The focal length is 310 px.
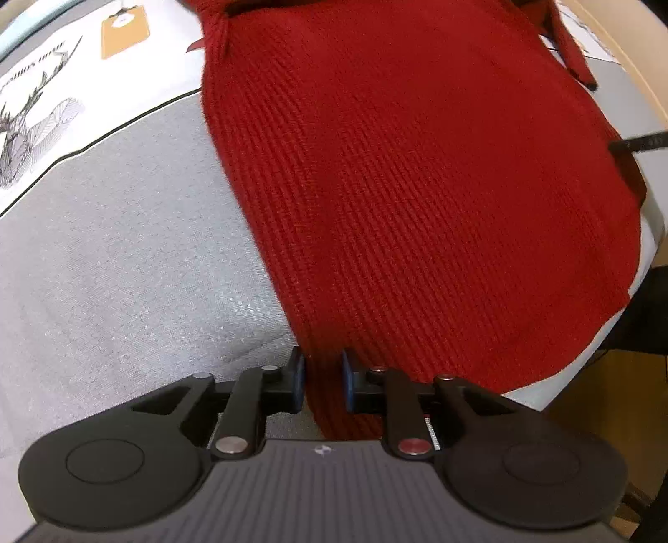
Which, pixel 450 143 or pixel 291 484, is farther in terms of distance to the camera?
pixel 450 143

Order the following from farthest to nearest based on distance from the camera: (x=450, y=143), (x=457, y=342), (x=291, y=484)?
(x=450, y=143)
(x=457, y=342)
(x=291, y=484)

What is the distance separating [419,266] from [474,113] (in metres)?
0.154

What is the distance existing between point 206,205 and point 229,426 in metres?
0.175

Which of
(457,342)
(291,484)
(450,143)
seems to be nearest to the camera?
(291,484)

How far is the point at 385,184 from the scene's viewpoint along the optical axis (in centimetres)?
18.5

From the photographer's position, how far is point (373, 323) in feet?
0.563

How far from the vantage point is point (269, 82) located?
0.194 meters

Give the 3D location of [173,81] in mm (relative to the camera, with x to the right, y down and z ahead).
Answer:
(-144, -186, 224)

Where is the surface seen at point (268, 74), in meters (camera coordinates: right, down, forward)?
(-0.044, -0.154, 0.196)

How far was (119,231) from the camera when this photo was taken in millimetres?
193

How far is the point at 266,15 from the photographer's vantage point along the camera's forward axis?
0.210 metres

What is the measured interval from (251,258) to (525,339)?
19.3 cm

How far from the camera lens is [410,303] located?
0.175m

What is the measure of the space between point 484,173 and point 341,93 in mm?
120

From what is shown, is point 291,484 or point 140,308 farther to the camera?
point 140,308

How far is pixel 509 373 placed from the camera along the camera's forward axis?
172 millimetres

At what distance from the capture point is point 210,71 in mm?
192

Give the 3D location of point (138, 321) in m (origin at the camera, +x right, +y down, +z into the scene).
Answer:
(-0.128, 0.029, 0.184)

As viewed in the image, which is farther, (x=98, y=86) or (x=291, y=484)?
(x=98, y=86)

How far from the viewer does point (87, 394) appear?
0.551ft

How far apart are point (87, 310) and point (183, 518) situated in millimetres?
209

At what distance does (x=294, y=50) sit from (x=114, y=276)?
0.223 meters
